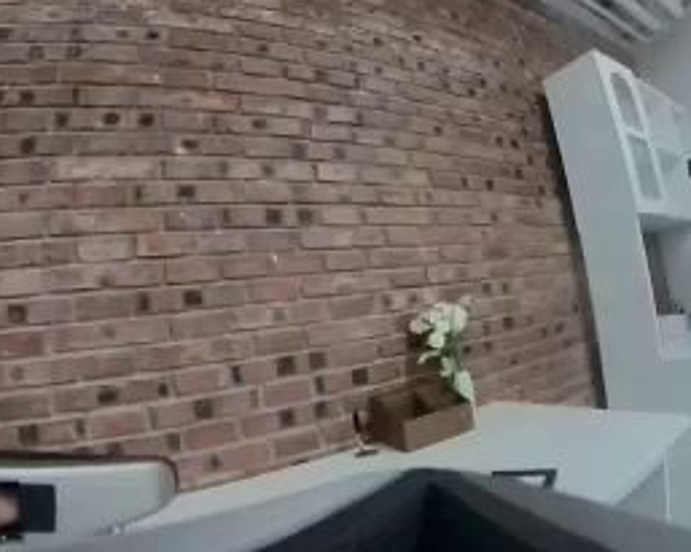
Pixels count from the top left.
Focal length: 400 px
Quick one: the spot at pixel (213,12) or the spot at pixel (423,14), which is farther out from the camera?
=> the spot at pixel (423,14)
what is distance between the spot at pixel (127,472) and the spot at pixel (643,200)
=> 152.8 centimeters
Let me know the depth of the spot at pixel (415,95).
=> 120.4 centimeters
